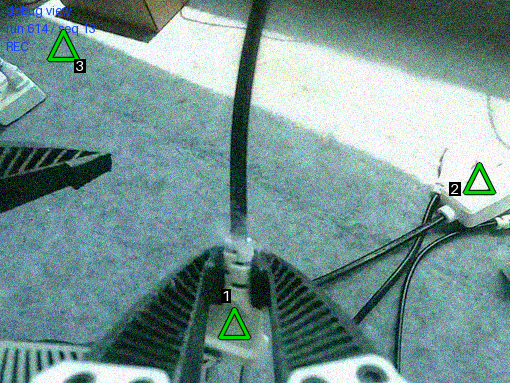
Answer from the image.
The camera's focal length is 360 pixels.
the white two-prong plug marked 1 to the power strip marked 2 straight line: 19.2 cm.
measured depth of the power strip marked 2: 23.0 cm.
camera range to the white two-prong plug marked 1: 11.8 cm.
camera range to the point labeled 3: 39.4 cm.
